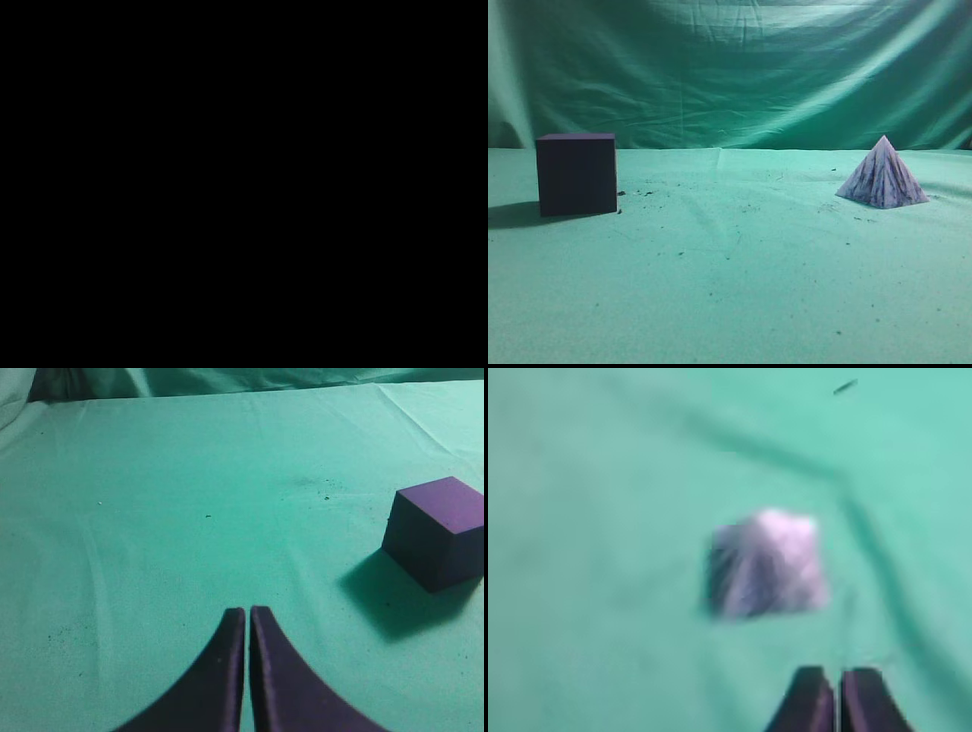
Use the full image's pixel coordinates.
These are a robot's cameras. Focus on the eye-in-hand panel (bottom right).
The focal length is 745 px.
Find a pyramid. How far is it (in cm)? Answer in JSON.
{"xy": [765, 564], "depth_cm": 40.4}
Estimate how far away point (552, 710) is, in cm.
37.3
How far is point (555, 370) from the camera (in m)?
0.525
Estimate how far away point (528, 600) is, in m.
0.409
